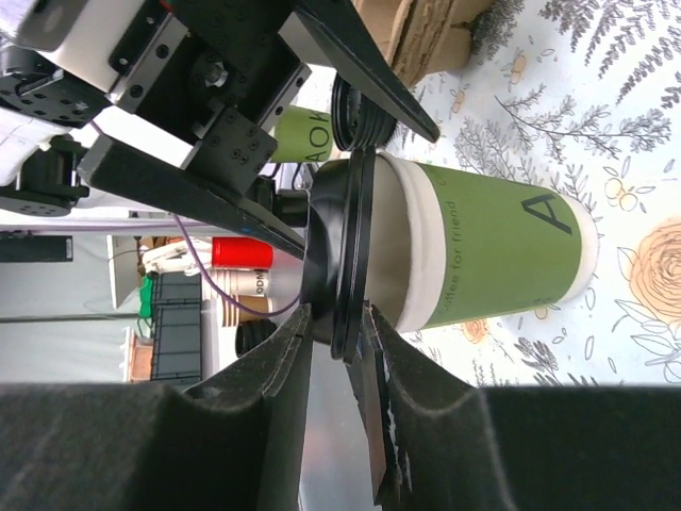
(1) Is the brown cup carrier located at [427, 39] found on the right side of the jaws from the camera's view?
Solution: yes
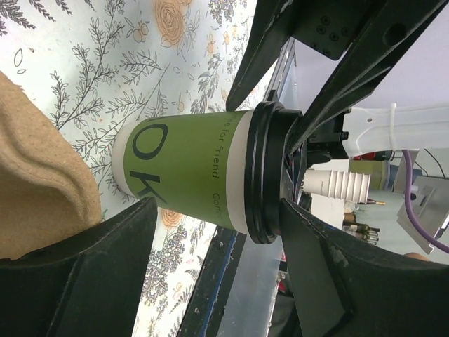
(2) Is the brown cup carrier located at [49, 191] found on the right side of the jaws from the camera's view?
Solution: no
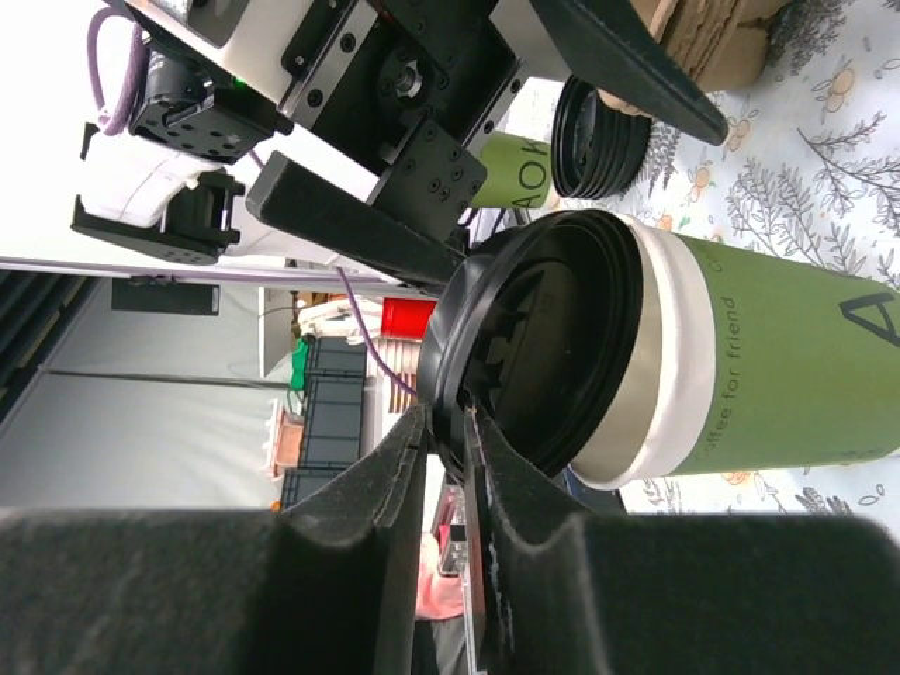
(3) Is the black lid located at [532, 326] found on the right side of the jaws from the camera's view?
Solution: yes
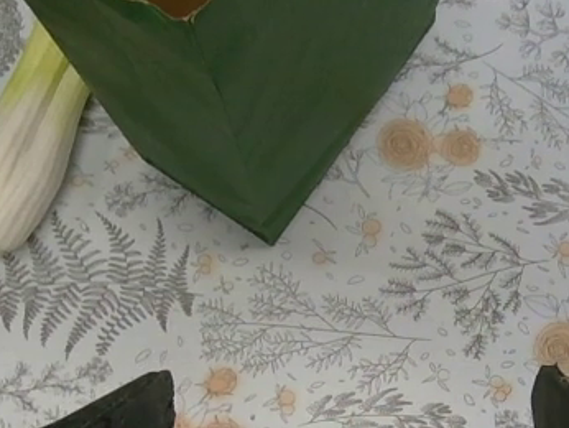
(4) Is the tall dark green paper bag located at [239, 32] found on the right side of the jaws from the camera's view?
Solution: no
